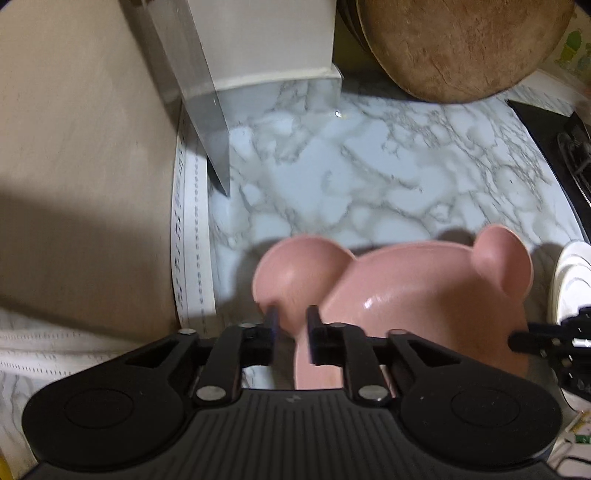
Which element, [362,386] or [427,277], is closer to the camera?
[362,386]

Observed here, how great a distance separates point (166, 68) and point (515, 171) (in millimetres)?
398

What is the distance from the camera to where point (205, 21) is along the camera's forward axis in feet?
0.538

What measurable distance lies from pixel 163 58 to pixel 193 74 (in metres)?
0.050

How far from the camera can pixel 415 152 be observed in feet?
0.889

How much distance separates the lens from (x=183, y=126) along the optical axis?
0.181 m

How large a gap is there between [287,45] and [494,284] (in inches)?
10.92

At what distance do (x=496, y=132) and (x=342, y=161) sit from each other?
26.0 cm

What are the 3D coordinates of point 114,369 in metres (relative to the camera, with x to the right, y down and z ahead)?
(-0.051, 0.036, 0.061)

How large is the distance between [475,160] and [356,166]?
16.3 centimetres

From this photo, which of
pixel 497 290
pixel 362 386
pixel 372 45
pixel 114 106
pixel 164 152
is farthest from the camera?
pixel 372 45

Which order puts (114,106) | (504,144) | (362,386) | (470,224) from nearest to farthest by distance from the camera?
(362,386), (114,106), (470,224), (504,144)

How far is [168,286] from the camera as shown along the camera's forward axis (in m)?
0.139

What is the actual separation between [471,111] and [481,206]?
0.173 m

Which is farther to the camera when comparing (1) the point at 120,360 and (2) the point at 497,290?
(2) the point at 497,290

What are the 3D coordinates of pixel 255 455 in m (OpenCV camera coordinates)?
(-0.007, 0.040, 0.041)

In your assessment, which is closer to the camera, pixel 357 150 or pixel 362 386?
pixel 362 386

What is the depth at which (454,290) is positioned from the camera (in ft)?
0.638

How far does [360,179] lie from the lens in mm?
256

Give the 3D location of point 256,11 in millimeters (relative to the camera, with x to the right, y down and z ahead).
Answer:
(-30, -194, 167)

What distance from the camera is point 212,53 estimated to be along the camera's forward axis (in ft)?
0.646

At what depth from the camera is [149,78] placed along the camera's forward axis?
123mm

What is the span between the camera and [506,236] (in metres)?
0.187
